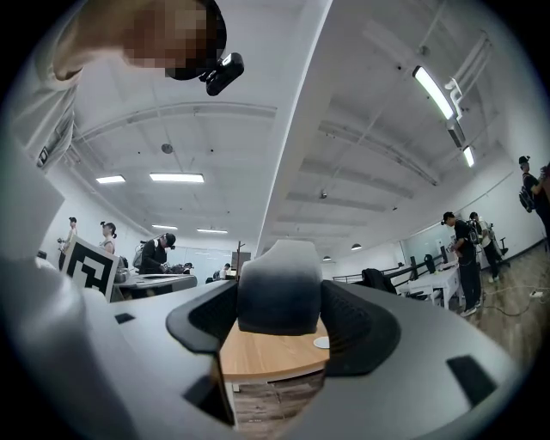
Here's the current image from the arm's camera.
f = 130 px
[request] Checking: how far is pixel (309, 235) from my camera right now (cm)? Format: JSON
[reply] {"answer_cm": 688}
[request] 200cm: is pixel (241, 174) farther than that from the camera? Format: JSON
[reply] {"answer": true}
[request] Could you work out the distance between pixel (309, 235) and pixel (172, 187) (cm)? Format: JSON
[reply] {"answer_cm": 642}
[request] Now determine: pixel (186, 133) or pixel (274, 107), which is farther from the camera? Format: JSON
[reply] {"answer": "pixel (186, 133)"}
